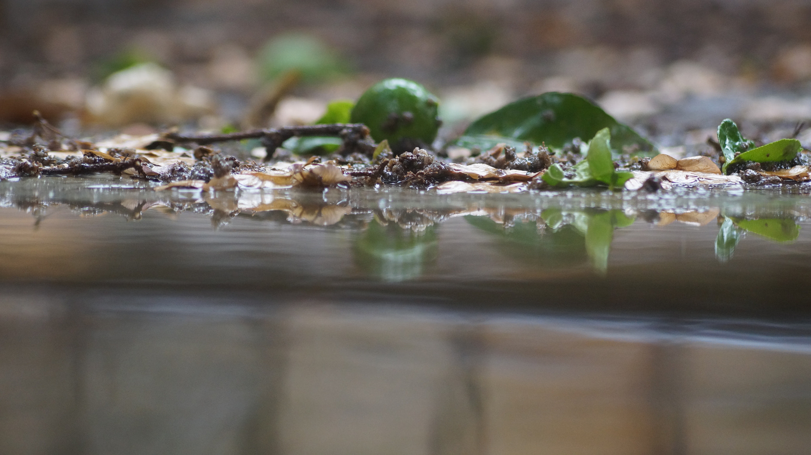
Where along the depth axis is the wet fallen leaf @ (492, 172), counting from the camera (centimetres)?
Approx. 26.9 centimetres.
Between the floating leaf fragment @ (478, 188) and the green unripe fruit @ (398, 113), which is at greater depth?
The green unripe fruit.
